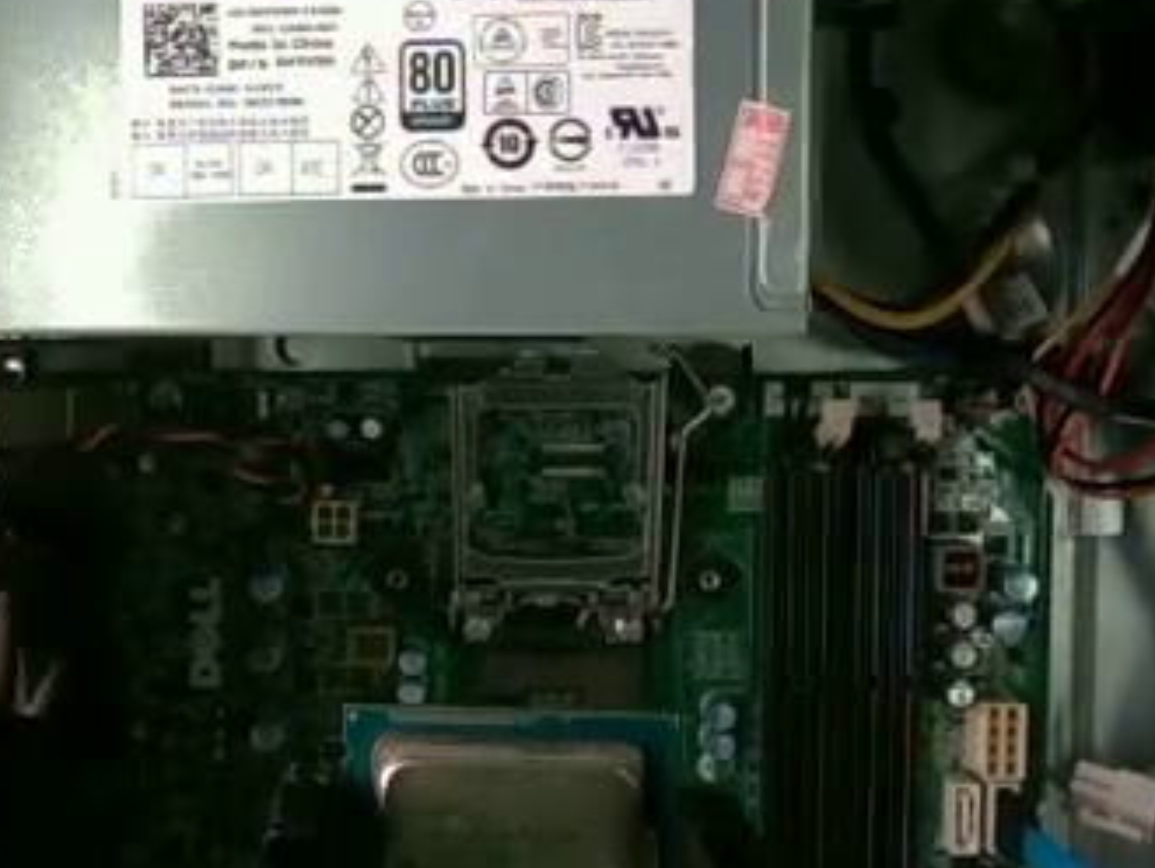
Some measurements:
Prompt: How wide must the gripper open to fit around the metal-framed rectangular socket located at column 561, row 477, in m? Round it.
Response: roughly 0.05 m

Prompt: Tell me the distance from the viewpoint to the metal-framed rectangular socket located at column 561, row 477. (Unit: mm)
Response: Its depth is about 331 mm.

